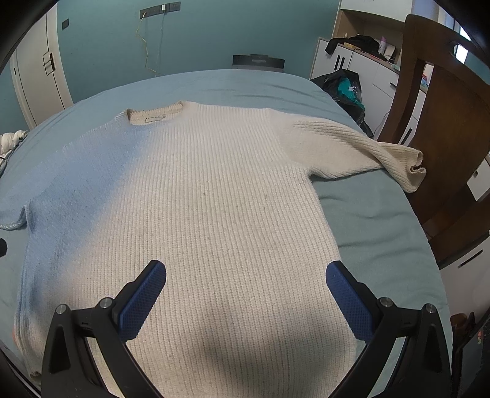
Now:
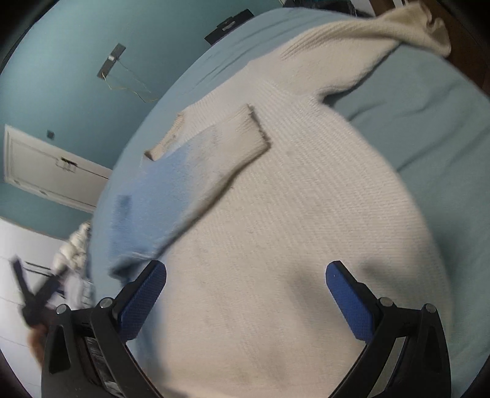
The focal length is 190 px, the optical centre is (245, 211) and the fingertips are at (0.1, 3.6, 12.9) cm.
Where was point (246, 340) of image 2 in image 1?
[169, 338]
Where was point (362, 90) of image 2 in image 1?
[336, 184]
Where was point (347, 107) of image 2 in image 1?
[321, 190]
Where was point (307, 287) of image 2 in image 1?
[247, 303]
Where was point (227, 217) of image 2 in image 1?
[190, 215]
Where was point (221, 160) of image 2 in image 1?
[203, 167]
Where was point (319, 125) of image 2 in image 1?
[298, 190]
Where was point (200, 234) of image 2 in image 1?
[152, 216]
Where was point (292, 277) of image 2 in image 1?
[236, 290]
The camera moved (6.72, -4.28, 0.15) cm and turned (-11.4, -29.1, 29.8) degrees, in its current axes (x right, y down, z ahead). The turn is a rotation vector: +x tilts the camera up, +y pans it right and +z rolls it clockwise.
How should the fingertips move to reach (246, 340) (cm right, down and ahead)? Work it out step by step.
Match in image 1: (169, 338)
Lens distortion: noticeable, but triangulation still works here
Corrected for the turn = (169, 338) rotated by (11.4, 29.1, -29.8) degrees = (325, 286)
Shift in x = 325 - 246 = 79 px
Pixels from centre = 325 - 245 = 80 px
Depth = (focal length * move right - pixels from centre * move ahead) / shift = (190 * 6.72 - 80 * 0.15) / 79 = (1276.8 - 12) / 79 = 1264.8 / 79 = 16.0 cm
Right of the camera ~ 0.1 cm
Down from the camera ~ 13.2 cm
Offset = (right, down, depth) - fingertips = (0.1, 13.2, 16.0) - (0.1, 3.6, 12.9) = (0.0, 9.6, 3.1) cm
Would closing now pinch that exact spot? no
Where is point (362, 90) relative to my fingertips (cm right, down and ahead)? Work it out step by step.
Match in image 1: (336, 184)
Lens distortion: too large to triangulate
Depth ~ 17.4 cm
Right of the camera ~ 15.2 cm
Down from the camera ~ -15.8 cm
Offset = (right, down, depth) - fingertips = (15.2, -15.8, 17.4) - (0.1, 3.6, 12.9) = (15.1, -19.4, 4.5) cm
Would closing now pinch that exact spot? no
